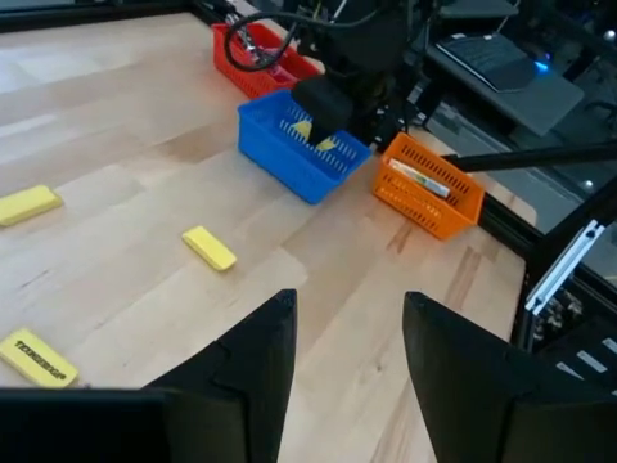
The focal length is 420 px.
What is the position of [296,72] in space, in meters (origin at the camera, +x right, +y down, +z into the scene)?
(-0.020, -0.259, 0.681)

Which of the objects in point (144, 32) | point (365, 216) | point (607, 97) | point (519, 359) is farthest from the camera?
point (607, 97)

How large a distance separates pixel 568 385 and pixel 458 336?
0.066 feet

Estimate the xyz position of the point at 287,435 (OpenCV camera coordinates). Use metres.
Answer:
(-0.017, 0.164, 0.332)

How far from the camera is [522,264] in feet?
2.128

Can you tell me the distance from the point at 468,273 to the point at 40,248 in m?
0.504

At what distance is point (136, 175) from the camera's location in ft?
1.472

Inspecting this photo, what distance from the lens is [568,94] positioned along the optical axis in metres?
1.200

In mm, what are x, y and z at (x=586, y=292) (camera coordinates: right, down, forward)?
(430, 94, 634)

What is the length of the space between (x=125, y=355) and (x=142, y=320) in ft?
0.107

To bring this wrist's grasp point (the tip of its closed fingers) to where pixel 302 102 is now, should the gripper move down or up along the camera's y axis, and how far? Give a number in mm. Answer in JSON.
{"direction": "up", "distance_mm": 153}

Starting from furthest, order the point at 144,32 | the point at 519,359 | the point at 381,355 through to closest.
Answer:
the point at 144,32, the point at 381,355, the point at 519,359

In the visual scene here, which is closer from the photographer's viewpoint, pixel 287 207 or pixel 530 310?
pixel 287 207

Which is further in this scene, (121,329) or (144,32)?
(144,32)

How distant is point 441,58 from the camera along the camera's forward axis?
37.49 inches

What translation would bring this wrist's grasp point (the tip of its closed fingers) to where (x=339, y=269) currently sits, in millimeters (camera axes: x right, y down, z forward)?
(26, 23, 370)

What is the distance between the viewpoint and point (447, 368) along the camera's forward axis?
0.078m

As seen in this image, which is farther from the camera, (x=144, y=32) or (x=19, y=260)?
(x=144, y=32)

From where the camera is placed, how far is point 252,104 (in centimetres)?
52.1

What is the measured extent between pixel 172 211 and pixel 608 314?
644 millimetres

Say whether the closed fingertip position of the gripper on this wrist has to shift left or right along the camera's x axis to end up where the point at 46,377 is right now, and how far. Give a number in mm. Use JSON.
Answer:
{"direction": "left", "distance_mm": 192}

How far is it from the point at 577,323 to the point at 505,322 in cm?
20.8

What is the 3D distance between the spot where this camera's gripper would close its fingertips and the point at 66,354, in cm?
28.4

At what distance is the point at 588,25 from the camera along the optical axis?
113.62 inches

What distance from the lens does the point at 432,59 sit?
961mm

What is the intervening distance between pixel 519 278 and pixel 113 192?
0.564m

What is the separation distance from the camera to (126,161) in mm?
457
